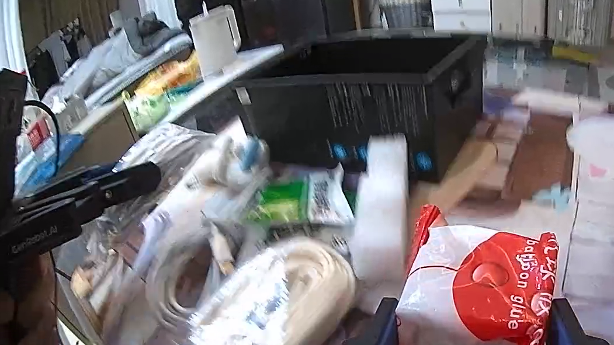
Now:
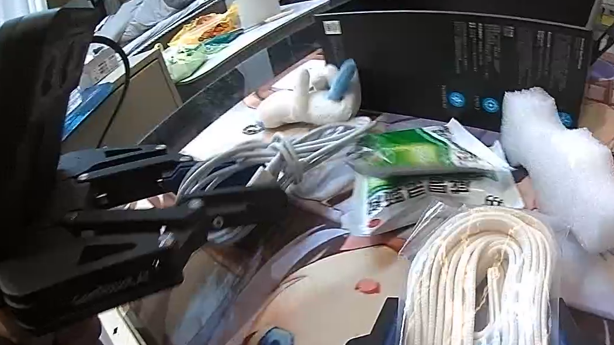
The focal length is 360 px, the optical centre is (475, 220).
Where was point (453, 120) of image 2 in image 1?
[339, 166]
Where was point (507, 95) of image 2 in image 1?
[370, 145]
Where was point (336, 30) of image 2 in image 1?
[246, 99]
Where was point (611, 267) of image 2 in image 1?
hidden
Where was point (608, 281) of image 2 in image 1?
hidden
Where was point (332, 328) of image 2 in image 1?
out of view
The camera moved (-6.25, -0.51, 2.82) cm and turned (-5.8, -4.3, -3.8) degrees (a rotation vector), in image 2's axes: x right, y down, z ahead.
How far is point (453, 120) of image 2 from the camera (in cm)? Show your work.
Match in image 1: (339, 166)
Lens distortion: too large to triangulate
Depth by eye ≈ 21.2 cm
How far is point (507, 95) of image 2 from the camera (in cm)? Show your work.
Match in image 1: (370, 145)
Lens distortion: too large to triangulate
Depth by eye ≈ 18.1 cm
